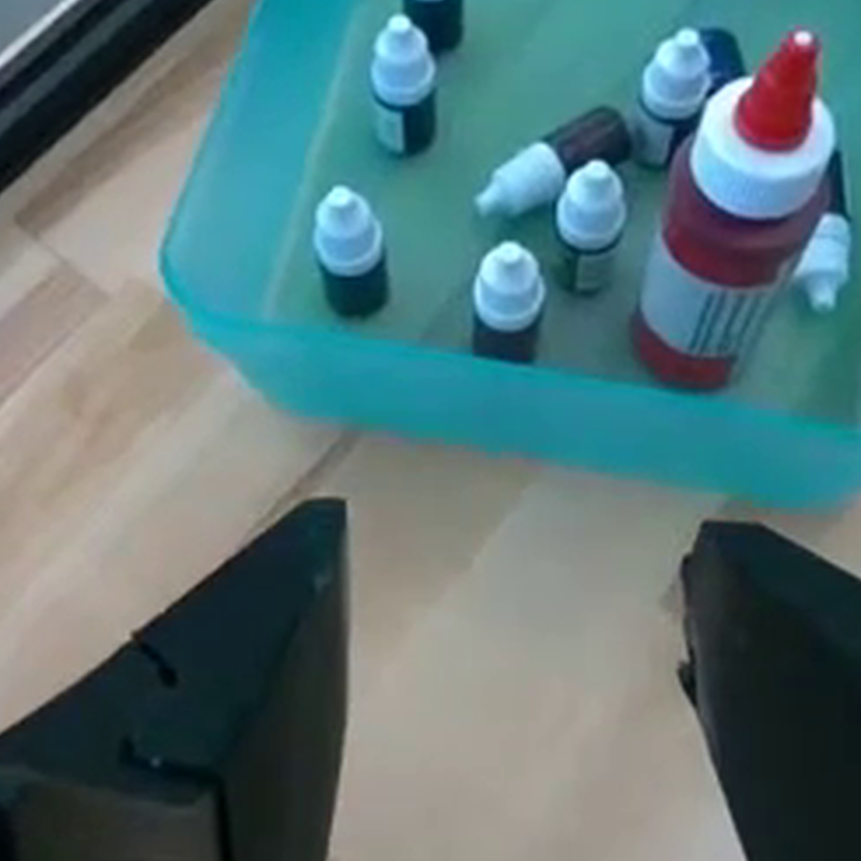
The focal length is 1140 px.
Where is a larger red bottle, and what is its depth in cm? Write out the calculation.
Pixel: (747, 204)
Edge pixels: (675, 174), (801, 241)
Size in pixels = sqrt((801 - 675)^2 + (241 - 174)^2) = 143 px
True size: about 3.1 cm
Depth = focal length * true size / size in pixels = 1140 * 3.1 / 143 = 24.7 cm
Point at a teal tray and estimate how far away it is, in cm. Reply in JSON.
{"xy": [855, 397], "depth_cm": 30.9}
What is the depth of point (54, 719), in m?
0.06
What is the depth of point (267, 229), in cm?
32.4
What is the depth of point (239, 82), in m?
0.29
